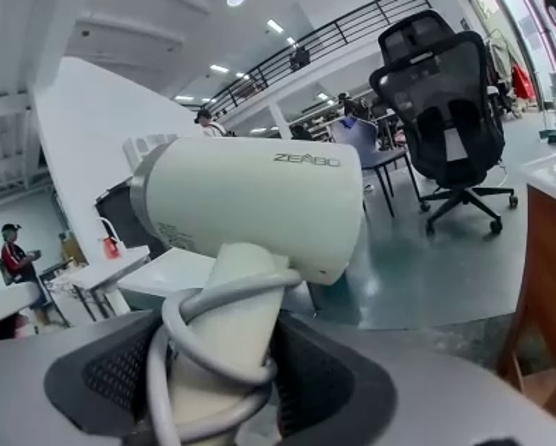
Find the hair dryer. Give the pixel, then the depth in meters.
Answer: (250,202), 0.10 m
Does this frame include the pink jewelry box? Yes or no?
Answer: No.
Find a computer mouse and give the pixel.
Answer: I don't see the computer mouse anywhere in the frame.
